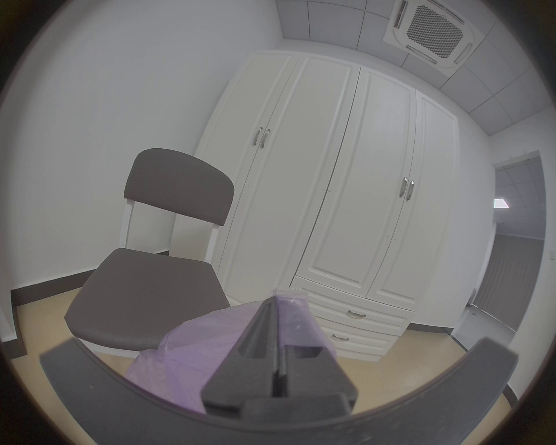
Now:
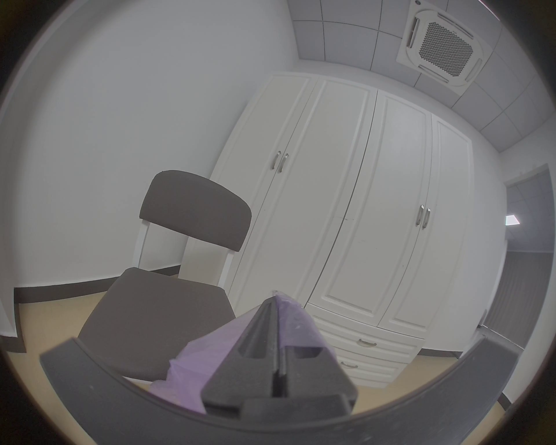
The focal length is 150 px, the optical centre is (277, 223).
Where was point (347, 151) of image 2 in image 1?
[329, 124]
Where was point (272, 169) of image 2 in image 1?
[254, 144]
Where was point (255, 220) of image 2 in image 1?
[239, 196]
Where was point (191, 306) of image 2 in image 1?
[177, 279]
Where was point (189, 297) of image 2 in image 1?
[175, 271]
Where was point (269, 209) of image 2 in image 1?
[253, 185]
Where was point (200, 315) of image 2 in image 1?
[187, 286]
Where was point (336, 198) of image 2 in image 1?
[318, 171]
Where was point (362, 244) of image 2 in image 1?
[346, 215]
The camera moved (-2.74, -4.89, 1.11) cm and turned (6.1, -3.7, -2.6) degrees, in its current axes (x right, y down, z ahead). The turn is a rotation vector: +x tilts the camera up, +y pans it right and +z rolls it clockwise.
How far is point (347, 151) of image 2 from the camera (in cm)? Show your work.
In image 1: (329, 124)
Lens distortion: too large to triangulate
Depth ≈ 67.7 cm
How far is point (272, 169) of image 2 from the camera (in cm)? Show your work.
In image 1: (254, 144)
Lens distortion: small
Without the rotation = (254, 144) rotated by (-6.1, 3.7, 2.6) degrees = (268, 163)
Shift in y = 163 - 169 = -6 px, too small to triangulate
Depth ≈ 76.2 cm
